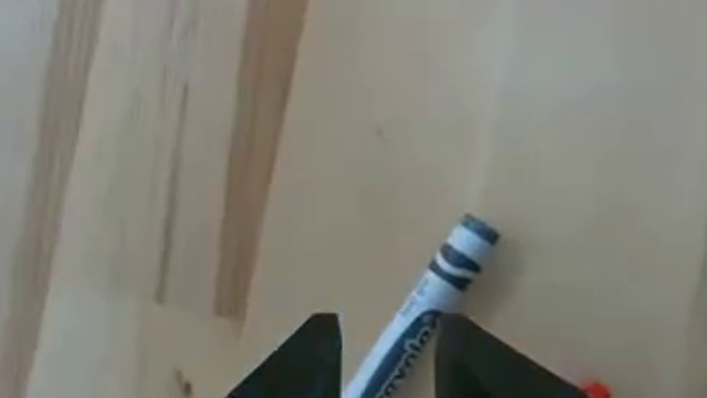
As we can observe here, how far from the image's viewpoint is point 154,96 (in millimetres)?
140

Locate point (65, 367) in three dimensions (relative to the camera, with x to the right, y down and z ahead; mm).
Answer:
(-61, 36, 137)

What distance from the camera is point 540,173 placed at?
137 millimetres

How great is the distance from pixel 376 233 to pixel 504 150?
31 millimetres

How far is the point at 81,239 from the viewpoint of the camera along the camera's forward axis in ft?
0.455

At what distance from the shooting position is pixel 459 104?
13.8 centimetres

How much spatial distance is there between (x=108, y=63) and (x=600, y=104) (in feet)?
0.333

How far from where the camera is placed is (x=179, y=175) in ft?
0.456

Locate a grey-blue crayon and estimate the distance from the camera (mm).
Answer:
[436,287], 130 mm

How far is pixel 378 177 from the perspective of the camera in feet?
0.453

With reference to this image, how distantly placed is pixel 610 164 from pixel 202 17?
0.291 ft

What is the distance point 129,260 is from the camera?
13.8 centimetres

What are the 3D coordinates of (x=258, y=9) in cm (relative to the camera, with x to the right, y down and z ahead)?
(-2.0, -3.9, 14.1)

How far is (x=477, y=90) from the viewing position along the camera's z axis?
13.8 centimetres

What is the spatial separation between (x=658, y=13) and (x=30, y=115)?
0.131 metres
